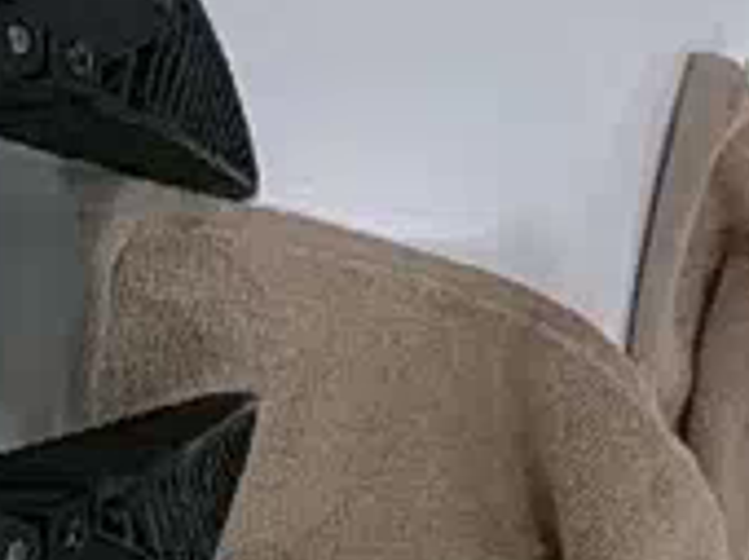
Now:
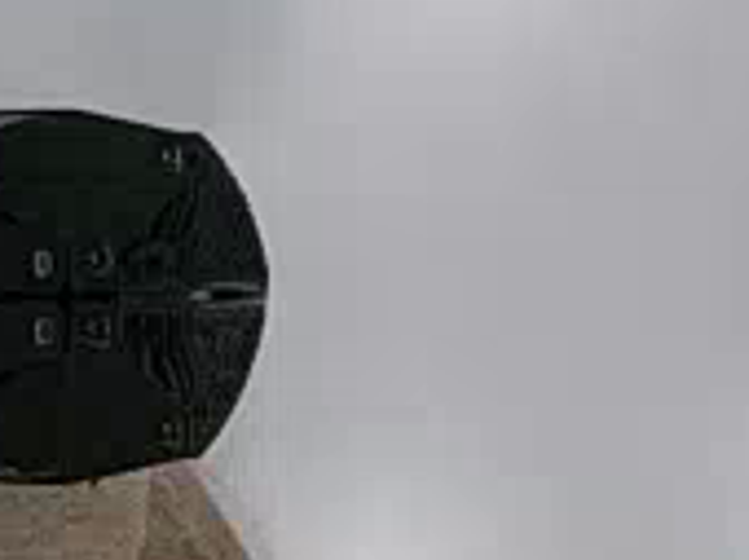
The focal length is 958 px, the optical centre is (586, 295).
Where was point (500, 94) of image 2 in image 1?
out of view
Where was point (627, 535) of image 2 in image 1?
out of view
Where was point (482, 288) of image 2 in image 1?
out of view
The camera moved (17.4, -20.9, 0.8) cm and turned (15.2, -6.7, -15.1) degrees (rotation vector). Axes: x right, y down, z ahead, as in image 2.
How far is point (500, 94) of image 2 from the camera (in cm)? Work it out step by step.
In image 1: out of view, so can't triangulate
Depth by eye ≈ 32.4 cm
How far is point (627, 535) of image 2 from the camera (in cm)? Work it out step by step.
In image 1: out of view, so can't triangulate
Depth by eye ≈ 42.7 cm
